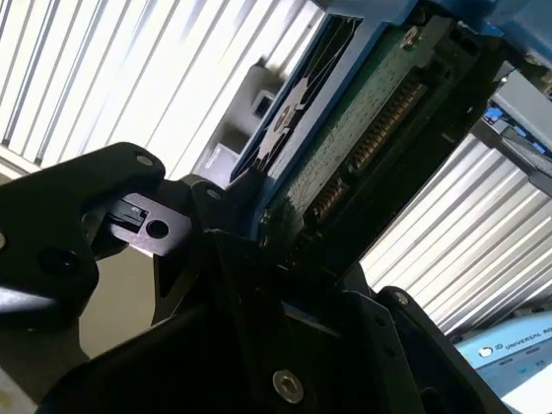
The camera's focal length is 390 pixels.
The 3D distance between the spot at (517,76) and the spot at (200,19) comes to 27.9 cm.
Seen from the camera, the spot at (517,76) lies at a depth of 23.6 cm.
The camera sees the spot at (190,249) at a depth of 10.8 cm.
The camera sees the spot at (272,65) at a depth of 39.5 cm.
